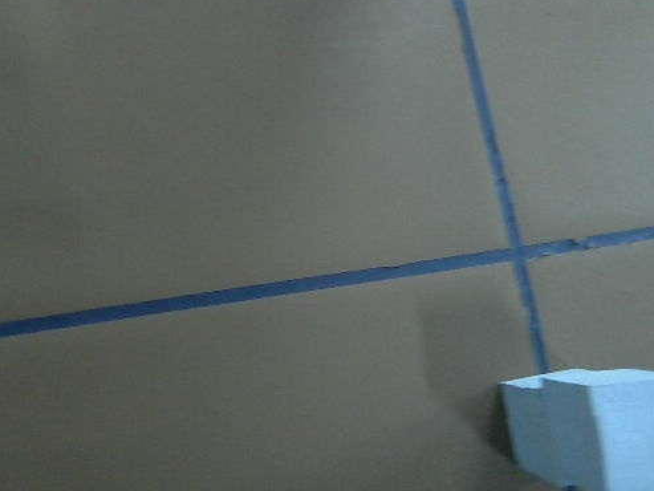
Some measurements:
What's the distance from my viewpoint to the surface at (525, 49)?
=> 48.9 cm
Need depth of the surface at (124, 274) from the camera.
=> 42.5 cm
How far is the surface at (208, 31) from where the picture was taken?
=> 45.3 cm
Give an estimate of the distance between the surface at (525, 49) and the surface at (70, 211).
=> 36.6 cm
If I'm looking through this camera, how far away is the surface at (296, 49)?
=> 46.1 cm
Please estimate how far the surface at (208, 31) lies from the surface at (296, 49).
=> 6.6 cm
Give me the depth of the surface at (212, 308).
=> 43.1 cm
